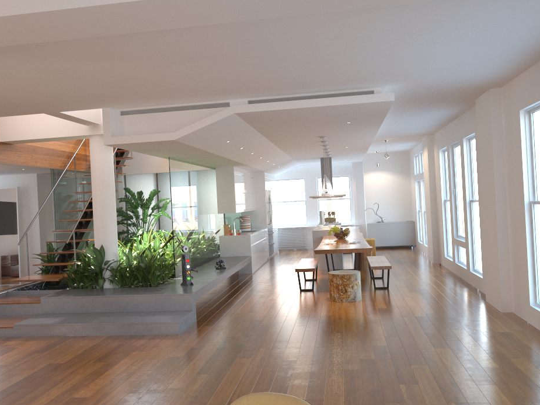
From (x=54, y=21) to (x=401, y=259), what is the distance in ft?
33.0

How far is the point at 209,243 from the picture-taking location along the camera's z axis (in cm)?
1022

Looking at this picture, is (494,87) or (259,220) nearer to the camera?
(494,87)

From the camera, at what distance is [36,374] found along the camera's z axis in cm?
475

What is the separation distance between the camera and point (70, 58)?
411cm

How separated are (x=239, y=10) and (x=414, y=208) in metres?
12.1

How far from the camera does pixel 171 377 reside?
4488mm

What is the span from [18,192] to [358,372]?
9149 millimetres

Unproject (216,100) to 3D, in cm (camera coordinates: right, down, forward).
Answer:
(-62, -120, 606)

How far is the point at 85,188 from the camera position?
33.9 feet

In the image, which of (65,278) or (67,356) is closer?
(67,356)

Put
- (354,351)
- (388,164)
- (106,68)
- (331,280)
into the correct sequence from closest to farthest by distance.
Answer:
(106,68)
(354,351)
(331,280)
(388,164)

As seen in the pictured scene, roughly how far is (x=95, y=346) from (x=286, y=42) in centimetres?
383

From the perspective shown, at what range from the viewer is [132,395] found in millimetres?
4101

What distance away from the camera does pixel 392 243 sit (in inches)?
571

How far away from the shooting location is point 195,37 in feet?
12.3

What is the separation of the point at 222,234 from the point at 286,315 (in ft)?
15.9

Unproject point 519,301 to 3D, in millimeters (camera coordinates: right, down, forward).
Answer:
(2879, 1149, 6019)

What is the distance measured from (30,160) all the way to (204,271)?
3343 mm

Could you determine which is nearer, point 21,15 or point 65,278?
point 21,15

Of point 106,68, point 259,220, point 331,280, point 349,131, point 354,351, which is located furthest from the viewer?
point 259,220

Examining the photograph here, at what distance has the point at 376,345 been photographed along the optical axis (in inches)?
203

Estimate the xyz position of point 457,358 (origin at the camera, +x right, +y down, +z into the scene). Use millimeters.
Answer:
(1669, 1391, 4637)
